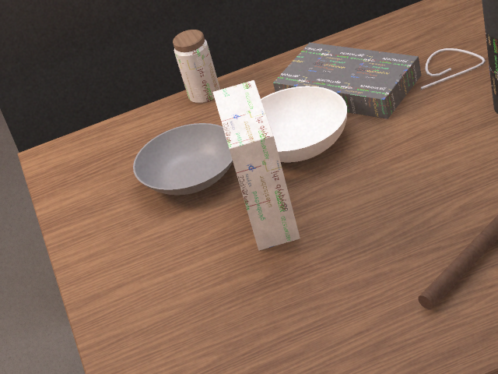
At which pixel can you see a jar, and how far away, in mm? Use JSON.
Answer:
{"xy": [196, 65], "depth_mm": 2077}

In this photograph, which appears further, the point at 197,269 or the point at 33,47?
the point at 33,47

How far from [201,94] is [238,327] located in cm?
60.8

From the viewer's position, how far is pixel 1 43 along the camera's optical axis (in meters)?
2.289

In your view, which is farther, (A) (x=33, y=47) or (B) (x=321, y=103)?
(A) (x=33, y=47)

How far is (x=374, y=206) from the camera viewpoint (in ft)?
5.855

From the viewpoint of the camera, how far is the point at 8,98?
235.8cm

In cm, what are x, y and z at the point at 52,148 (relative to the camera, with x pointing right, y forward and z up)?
(-36.8, 212.7, 7.2)

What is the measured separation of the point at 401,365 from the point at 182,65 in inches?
31.54

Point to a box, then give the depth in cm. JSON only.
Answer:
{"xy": [257, 164], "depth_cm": 166.9}

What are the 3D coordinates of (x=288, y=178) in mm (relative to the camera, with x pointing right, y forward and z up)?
(65, 1891, 14)

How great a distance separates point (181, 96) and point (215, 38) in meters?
0.312

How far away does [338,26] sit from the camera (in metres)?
2.523

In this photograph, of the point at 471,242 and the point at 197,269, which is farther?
the point at 197,269

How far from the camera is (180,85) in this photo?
8.112 feet

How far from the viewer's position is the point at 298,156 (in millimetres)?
1866

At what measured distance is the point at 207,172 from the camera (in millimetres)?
1949

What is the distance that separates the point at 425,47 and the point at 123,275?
2.406 ft

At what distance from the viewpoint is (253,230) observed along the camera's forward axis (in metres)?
1.738
